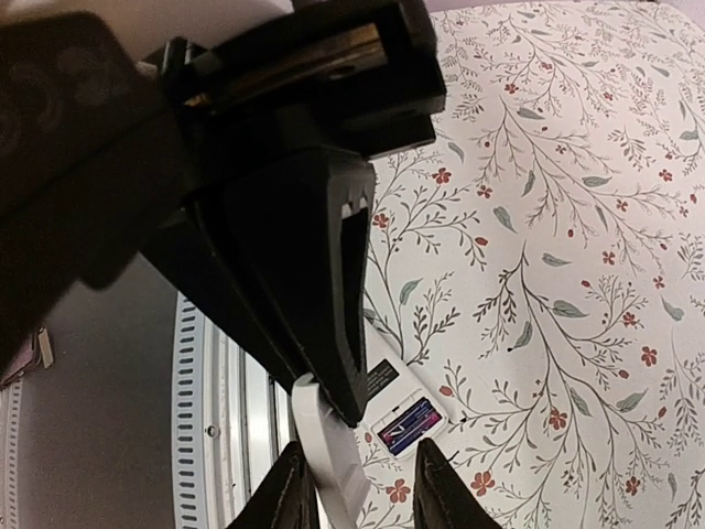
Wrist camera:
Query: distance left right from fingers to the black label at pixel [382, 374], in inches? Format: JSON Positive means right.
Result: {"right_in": 0.8}
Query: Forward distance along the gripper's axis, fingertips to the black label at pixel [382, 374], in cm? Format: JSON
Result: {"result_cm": 15.0}
